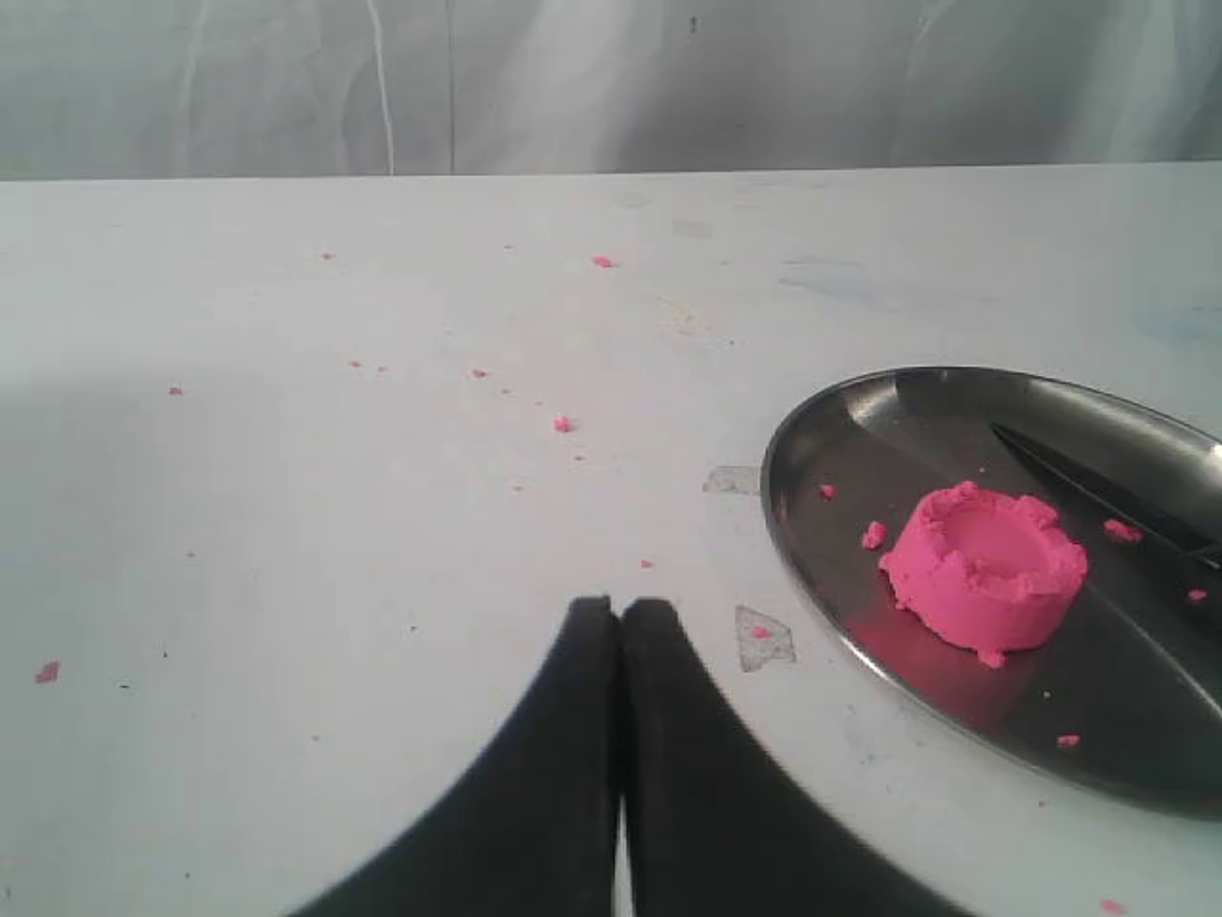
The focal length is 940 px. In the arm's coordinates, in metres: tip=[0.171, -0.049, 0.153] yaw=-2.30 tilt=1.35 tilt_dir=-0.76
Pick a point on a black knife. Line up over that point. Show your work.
Black knife: pixel (1108, 493)
Where the gripper would land: below the image
Offset right in the image ≈ 0.248 m
Offset up in the image ≈ 0.263 m
Image right, in the arm's axes = (cos(yaw), sin(yaw)) = (cos(-2.30), sin(-2.30)) = (-0.666, -0.746)
Image up, in the arm's axes = (-sin(yaw), cos(yaw)) = (0.746, -0.666)
Move = offset right × image right + offset up × image up = 0.248 × (-0.666, -0.746) + 0.263 × (0.746, -0.666) = (0.031, -0.360) m
Target = tip + move = (0.171, -0.049) + (0.031, -0.360) = (0.202, -0.409) m
Length of the move = √(0.031² + (-0.360)²) = 0.361 m
Lined up before moving (within 0.02 m)? 0.361 ≥ 0.02, so no
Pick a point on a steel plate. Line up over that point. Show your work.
Steel plate: pixel (869, 430)
Where the gripper would land: below the image
Offset right in the image ≈ 0.144 m
Offset up in the image ≈ 0.298 m
Image right, in the arm's axes = (cos(yaw), sin(yaw)) = (cos(-2.30), sin(-2.30)) = (-0.666, -0.746)
Image up, in the arm's axes = (-sin(yaw), cos(yaw)) = (0.746, -0.666)
Move = offset right × image right + offset up × image up = 0.144 × (-0.666, -0.746) + 0.298 × (0.746, -0.666) = (0.126, -0.306) m
Target = tip + move = (0.171, -0.049) + (0.126, -0.306) = (0.297, -0.355) m
Length of the move = √(0.126² + (-0.306)²) = 0.331 m
Lined up before moving (within 0.02 m)? 0.331 ≥ 0.02, so no
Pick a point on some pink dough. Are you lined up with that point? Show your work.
Pink dough: pixel (984, 566)
Where the gripper would land: below the image
Offset right in the image ≈ 0.152 m
Offset up in the image ≈ 0.178 m
Image right, in the arm's axes = (cos(yaw), sin(yaw)) = (cos(-2.30), sin(-2.30)) = (-0.666, -0.746)
Image up, in the arm's axes = (-sin(yaw), cos(yaw)) = (0.746, -0.666)
Move = offset right × image right + offset up × image up = 0.152 × (-0.666, -0.746) + 0.178 × (0.746, -0.666) = (0.032, -0.232) m
Target = tip + move = (0.171, -0.049) + (0.032, -0.232) = (0.203, -0.281) m
Length of the move = √(0.032² + (-0.232)²) = 0.234 m
Lined up (within 0.02 m)? 0.234 ≥ 0.02, so no
